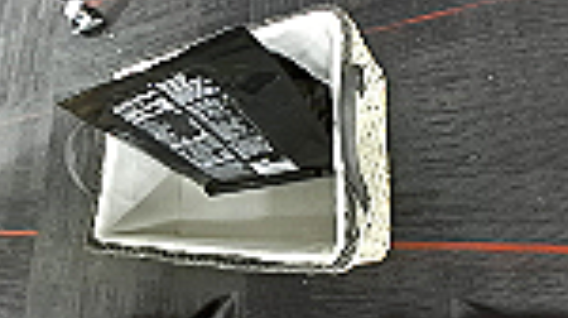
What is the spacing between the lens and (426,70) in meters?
0.466

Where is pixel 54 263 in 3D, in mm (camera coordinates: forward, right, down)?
(773, -533, 243)

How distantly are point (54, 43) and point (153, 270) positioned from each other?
0.746 metres

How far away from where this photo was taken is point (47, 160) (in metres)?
0.860

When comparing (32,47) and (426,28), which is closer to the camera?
(426,28)

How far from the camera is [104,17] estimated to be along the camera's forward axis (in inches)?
32.02

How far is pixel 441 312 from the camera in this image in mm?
410

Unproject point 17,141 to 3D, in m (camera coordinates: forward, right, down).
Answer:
(0.944, -0.764, -0.049)

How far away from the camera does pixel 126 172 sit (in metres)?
0.512

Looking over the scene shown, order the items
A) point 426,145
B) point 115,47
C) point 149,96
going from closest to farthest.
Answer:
point 149,96 < point 426,145 < point 115,47

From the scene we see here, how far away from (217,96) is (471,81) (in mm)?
334

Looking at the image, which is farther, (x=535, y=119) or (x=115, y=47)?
(x=115, y=47)

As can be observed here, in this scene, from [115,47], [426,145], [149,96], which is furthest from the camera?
[115,47]

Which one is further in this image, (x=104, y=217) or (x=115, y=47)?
(x=115, y=47)

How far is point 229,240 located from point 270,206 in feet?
0.298

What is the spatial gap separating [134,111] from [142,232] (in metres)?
0.234

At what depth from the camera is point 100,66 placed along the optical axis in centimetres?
82.4

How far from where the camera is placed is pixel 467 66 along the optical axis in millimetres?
442

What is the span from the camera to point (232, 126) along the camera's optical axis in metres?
0.392

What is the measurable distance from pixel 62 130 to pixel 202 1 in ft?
1.641

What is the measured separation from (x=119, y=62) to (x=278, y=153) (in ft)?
1.888

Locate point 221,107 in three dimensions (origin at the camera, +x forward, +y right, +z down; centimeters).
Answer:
(36.4, -6.9, -5.6)

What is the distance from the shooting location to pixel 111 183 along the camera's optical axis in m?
0.488
